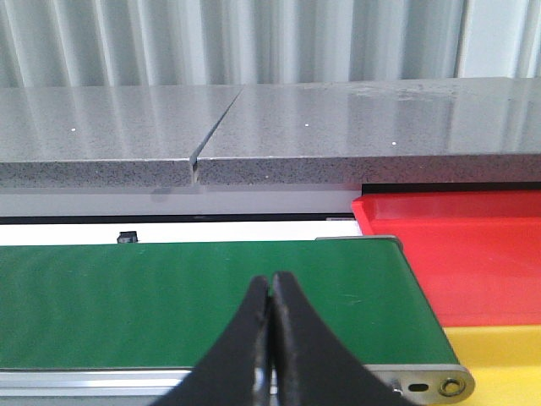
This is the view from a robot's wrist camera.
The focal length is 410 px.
Keeping the red tray @ x=472, y=243 fixed, does the gripper need to slide rightward to come in line with it? (Y/N) -> Y
Is the yellow tray @ x=500, y=355 left of the claw? (Y/N) -> N
Suppose the yellow tray @ x=500, y=355 doesn't move. Would the red tray @ x=472, y=243 have to travel farther from the camera or closer to the camera to reach it? -> closer
If the robot picked up the yellow tray @ x=500, y=355 and carried it over to the red tray @ x=472, y=243, would it move up or down in the image? -> up
